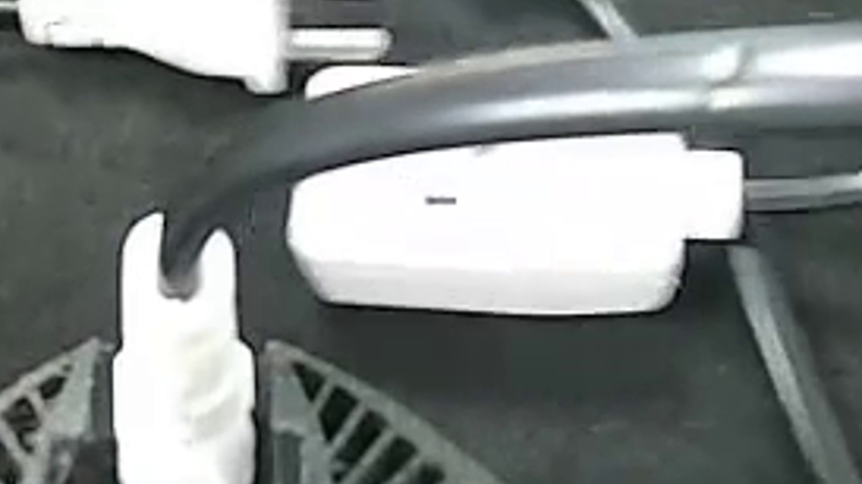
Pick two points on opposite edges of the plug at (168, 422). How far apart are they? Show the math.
Real span ≈ 1.2 cm
Edge pixels: (114, 427), (255, 416)
Apparent span = √((255 − 114)² + (427 − 416)²) = 141 px
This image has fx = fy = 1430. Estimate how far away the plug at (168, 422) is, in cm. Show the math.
Distance = focal length × real span / apparent span = 1430 × 1.2 / 141 = 12.2 cm
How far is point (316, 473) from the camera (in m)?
0.115
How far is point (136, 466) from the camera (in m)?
0.123
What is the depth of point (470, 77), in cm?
8.0
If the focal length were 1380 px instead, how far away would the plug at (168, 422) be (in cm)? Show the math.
Distance = focal length × real span / apparent span = 1380 × 1.2 / 141 = 11.7 cm
